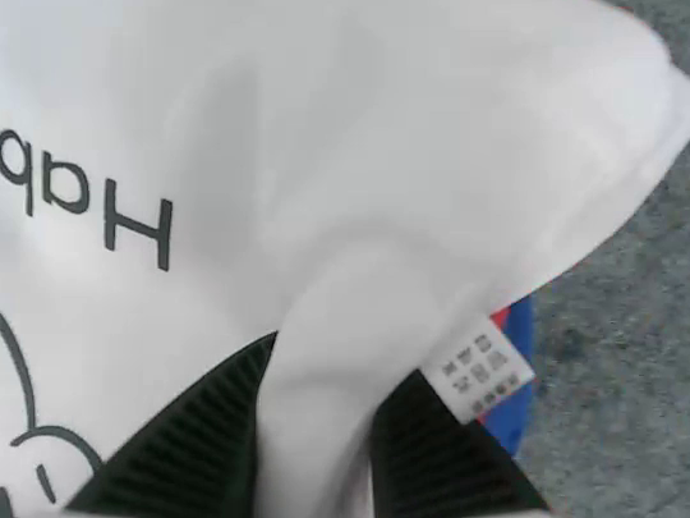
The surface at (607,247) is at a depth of 20 cm.
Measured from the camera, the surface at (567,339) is 21 cm away.
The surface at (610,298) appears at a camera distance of 21 cm.
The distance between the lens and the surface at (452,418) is 10 cm.
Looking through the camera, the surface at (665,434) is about 21 cm away.
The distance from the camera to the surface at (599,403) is 21 cm.
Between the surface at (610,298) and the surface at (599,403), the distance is 4 cm.
